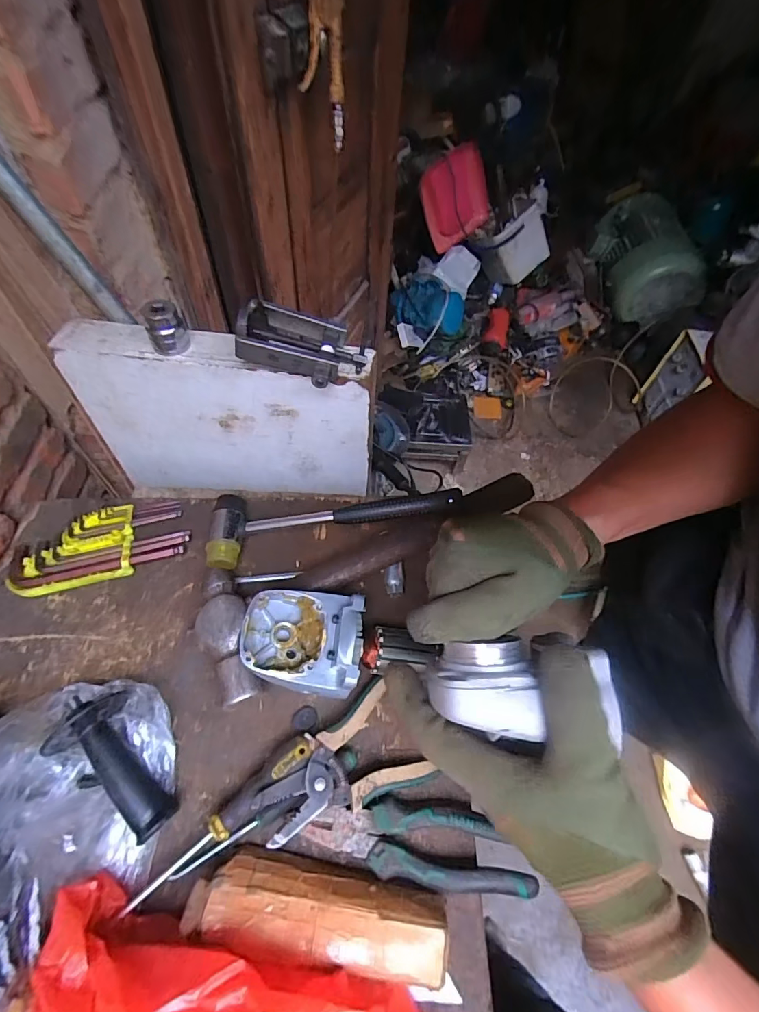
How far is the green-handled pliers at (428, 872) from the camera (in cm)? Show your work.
Opposite edges: (302, 831), (539, 886)
Physical size across the line of sight ≈ 19.2 cm
Apparent size = √((539 − 302)² + (886 − 831)²) = 243 px
Focal length ≈ 440 px
Depth = focal length × physical size ÷ apparent size = 440 × 19.2 ÷ 243 = 34.8 cm
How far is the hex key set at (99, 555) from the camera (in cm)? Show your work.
Opposite edges: (5, 579), (192, 532)
Physical size across the line of sight ≈ 20.7 cm
Apparent size = √((192 − 5)² + (579 − 532)²) = 193 px
Depth = focal length × physical size ÷ apparent size = 440 × 20.7 ÷ 193 = 47.2 cm
